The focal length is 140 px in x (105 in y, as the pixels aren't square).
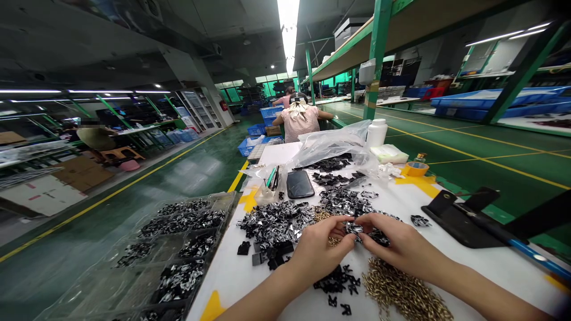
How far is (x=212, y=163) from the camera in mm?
2489

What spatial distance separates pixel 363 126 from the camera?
68.2 cm

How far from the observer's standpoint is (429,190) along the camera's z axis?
400 mm

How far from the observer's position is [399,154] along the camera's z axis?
0.52 m

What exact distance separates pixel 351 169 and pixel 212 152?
310.1 centimetres

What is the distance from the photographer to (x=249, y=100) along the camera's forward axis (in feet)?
23.64

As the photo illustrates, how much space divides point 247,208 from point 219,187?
153.6cm

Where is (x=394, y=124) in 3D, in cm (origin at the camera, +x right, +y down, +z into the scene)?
(74.6, -34.4, 102.6)

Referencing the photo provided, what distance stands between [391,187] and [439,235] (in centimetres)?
16.3

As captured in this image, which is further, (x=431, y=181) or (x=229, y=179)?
(x=229, y=179)

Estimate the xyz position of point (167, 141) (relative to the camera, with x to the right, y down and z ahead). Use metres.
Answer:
(-3.668, -0.743, 4.176)

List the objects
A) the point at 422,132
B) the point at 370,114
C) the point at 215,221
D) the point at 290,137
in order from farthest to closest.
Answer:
the point at 290,137, the point at 422,132, the point at 370,114, the point at 215,221

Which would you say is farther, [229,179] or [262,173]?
[229,179]

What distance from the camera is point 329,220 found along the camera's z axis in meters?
0.23

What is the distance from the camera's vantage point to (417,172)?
0.46 m

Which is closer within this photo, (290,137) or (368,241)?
(368,241)

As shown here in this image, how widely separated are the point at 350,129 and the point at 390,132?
14.52 inches

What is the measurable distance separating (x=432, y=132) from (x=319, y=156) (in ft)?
2.58

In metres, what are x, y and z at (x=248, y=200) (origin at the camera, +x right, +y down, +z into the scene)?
(-0.139, 0.171, 0.454)

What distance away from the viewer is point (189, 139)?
4158 millimetres

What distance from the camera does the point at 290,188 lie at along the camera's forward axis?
55.8 cm

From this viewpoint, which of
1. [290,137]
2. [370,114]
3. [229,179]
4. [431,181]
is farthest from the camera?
[229,179]

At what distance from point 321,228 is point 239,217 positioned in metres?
0.26
